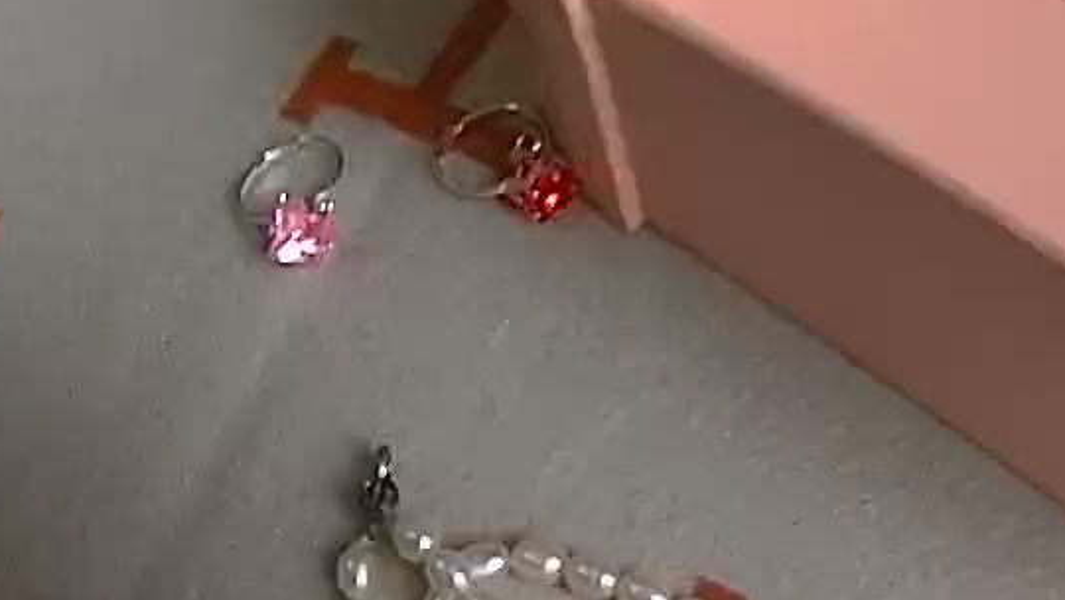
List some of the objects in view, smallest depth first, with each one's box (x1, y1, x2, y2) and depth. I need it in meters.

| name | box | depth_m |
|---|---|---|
| pink gemstone ring | [233, 132, 345, 268] | 0.163 |
| red gemstone ring | [434, 103, 582, 223] | 0.163 |

